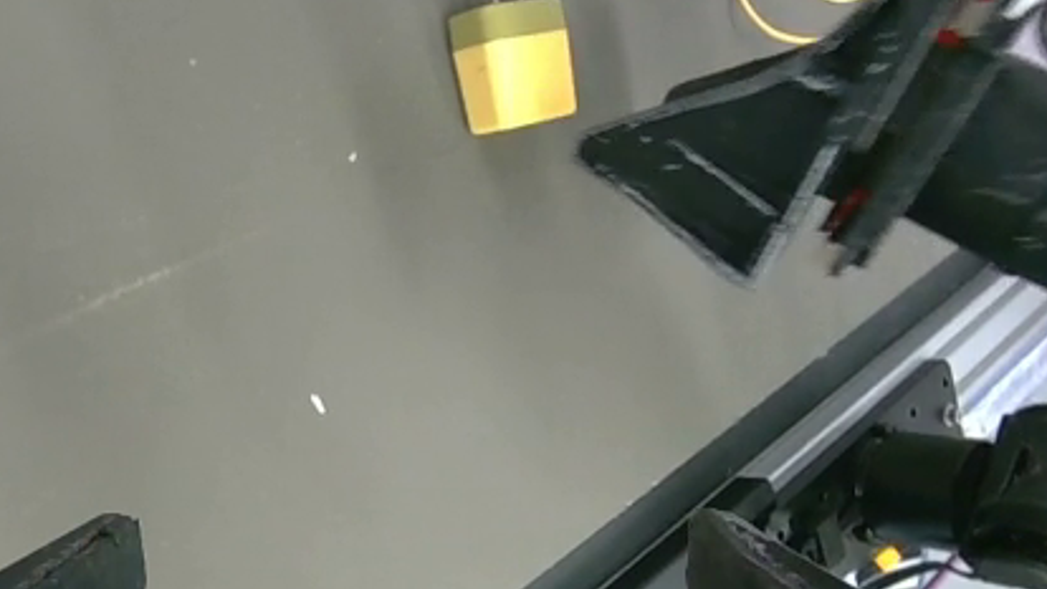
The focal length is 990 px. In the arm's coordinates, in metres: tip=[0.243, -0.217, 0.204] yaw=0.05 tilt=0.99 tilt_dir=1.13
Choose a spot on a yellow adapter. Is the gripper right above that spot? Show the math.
Yellow adapter: pixel (512, 46)
Going straight down, the gripper lands at: (56, 451)
Gap right in the image ≈ 0.156 m
Gap up in the image ≈ 0.143 m
Image right, in the arm's axes = (cos(yaw), sin(yaw)) = (cos(0.05), sin(0.05)) = (0.999, 0.050)
Image up, in the arm's axes = (-sin(yaw), cos(yaw)) = (-0.050, 0.999)
Move = gap right × image right + gap up × image up = 0.156 × (0.999, 0.050) + 0.143 × (-0.050, 0.999) = (0.149, 0.151) m
New position = tip + move = (0.243, -0.217) + (0.149, 0.151) = (0.392, -0.066) m
Distance to move = √(0.149² + 0.151²) = 0.212 m
Lined up (within 0.02 m)? 0.212 ≥ 0.02, so no
